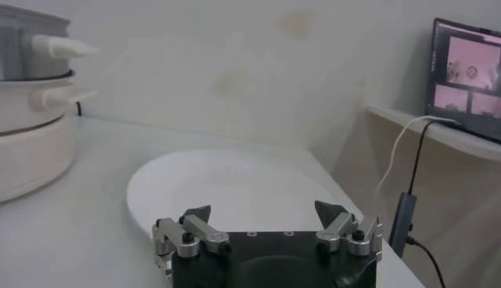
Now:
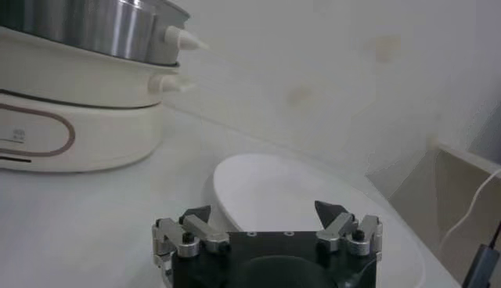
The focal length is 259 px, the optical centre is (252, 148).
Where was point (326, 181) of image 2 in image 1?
[259, 164]
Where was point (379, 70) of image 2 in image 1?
[298, 46]
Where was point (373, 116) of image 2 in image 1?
[301, 91]
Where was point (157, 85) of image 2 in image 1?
[40, 103]
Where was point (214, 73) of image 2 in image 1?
[135, 75]
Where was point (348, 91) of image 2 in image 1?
[273, 70]
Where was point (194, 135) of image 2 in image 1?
[122, 143]
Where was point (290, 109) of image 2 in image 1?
[221, 97]
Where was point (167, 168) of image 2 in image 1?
[85, 184]
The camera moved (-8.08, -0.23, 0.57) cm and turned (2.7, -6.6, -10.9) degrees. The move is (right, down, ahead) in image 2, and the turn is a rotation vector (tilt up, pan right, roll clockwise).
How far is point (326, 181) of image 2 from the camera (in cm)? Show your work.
Same point in image 1: (259, 164)
Lens distortion: small
Without the rotation = (259, 164) rotated by (-2.7, 6.6, 10.9) degrees = (285, 180)
Shift in x = 285 - 326 = -41 px
Pixels from centre = 285 - 252 = 33 px
Depth = (focal length * move right - pixels from centre * move ahead) / shift = (259 * (-8.08) - 33 * 0.57) / (-41) = (-2092.72 - 18.81) / (-41) = -2111.53 / (-41) = 51.5 cm
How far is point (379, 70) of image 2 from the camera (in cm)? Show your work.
Same point in image 1: (298, 46)
Lens distortion: small
Without the rotation = (298, 46) rotated by (-2.7, 6.6, 10.9) degrees = (346, 70)
Shift in x = 346 - 379 = -33 px
Pixels from centre = 346 - 252 = 94 px
Depth = (focal length * move right - pixels from centre * move ahead) / shift = (259 * (-8.08) - 94 * 0.57) / (-33) = (-2092.72 - 53.58) / (-33) = -2146.3 / (-33) = 65.0 cm
